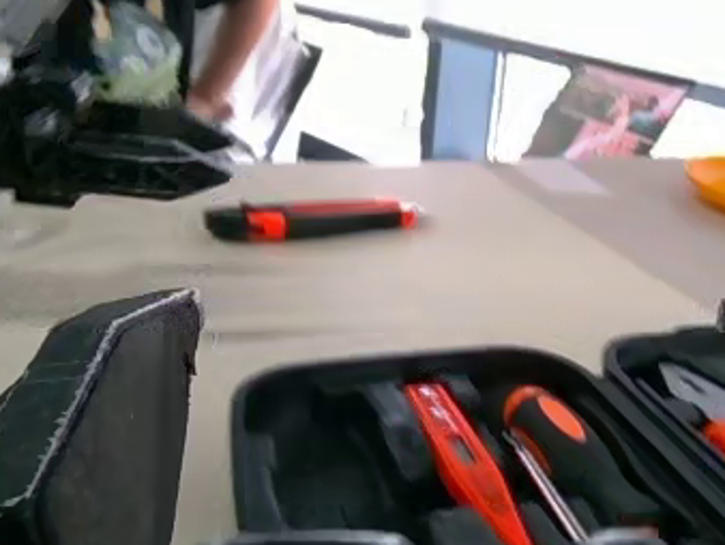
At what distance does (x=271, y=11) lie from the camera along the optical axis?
39.77 inches

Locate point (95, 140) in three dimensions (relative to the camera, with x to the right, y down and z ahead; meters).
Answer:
(-0.122, -0.061, 0.400)

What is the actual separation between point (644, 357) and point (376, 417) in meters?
0.128

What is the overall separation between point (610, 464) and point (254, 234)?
30.9 cm

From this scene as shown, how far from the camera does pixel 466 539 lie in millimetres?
243

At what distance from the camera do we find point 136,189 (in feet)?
1.343

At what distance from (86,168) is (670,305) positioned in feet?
1.058

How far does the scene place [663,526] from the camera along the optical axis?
0.832 ft

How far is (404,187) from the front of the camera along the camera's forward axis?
69.2cm

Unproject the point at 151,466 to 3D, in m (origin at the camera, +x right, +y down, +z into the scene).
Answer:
(-0.020, 0.019, 0.082)

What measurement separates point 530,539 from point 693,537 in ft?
0.166

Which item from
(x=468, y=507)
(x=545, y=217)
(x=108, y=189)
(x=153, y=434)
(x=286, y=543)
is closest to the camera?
(x=286, y=543)

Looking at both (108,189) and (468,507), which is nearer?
(468,507)

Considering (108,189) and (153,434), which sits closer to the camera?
(153,434)

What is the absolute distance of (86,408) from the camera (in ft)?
0.222

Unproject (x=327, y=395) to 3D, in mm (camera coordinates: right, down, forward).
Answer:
(-13, 46, 322)

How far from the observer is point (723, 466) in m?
0.273

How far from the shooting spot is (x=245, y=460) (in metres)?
0.268

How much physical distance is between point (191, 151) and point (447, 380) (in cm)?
17.3

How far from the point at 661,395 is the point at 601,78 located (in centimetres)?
88.6

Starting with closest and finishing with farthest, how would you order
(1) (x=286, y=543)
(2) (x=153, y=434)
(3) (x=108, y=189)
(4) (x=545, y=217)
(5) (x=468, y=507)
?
1. (1) (x=286, y=543)
2. (2) (x=153, y=434)
3. (5) (x=468, y=507)
4. (3) (x=108, y=189)
5. (4) (x=545, y=217)

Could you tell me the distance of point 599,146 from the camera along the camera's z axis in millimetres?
1109
